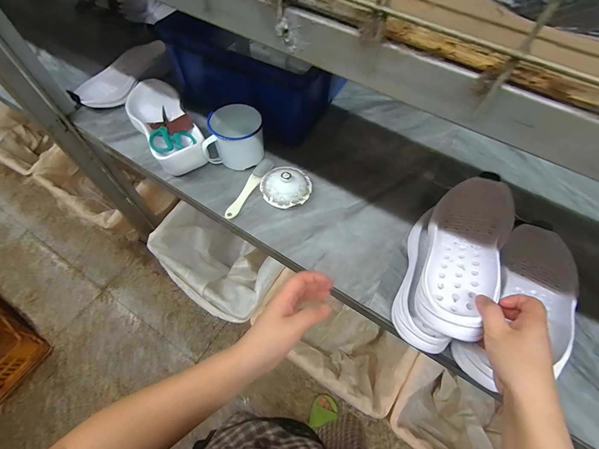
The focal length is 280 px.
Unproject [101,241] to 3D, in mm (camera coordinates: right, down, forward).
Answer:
(-1134, 97, 1604)

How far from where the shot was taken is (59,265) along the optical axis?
146.5 cm

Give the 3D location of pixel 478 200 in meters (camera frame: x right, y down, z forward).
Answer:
(0.300, -0.040, 0.467)

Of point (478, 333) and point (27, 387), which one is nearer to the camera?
point (478, 333)

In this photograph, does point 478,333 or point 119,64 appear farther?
point 119,64

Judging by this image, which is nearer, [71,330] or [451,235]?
[451,235]

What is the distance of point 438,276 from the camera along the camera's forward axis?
38.9cm

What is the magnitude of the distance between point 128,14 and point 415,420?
1547 millimetres

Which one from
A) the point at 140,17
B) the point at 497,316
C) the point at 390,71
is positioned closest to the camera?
the point at 390,71

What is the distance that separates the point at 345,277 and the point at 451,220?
0.198 meters

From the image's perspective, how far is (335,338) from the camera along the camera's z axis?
1.097 m

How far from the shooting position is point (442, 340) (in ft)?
1.335

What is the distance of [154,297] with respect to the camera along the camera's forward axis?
1.407 meters

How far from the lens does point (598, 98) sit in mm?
130

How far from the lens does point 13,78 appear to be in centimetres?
57.0

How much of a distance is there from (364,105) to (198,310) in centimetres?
117.8

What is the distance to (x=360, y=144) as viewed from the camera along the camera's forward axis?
0.660m

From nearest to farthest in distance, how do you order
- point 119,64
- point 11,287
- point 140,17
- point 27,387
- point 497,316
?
point 497,316, point 119,64, point 140,17, point 27,387, point 11,287

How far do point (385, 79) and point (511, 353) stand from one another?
0.295 m

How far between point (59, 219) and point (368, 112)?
6.001ft

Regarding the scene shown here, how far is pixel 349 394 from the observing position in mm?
766

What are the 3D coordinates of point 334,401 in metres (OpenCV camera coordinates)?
(0.144, 0.736, 1.158)

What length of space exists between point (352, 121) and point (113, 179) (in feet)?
2.445
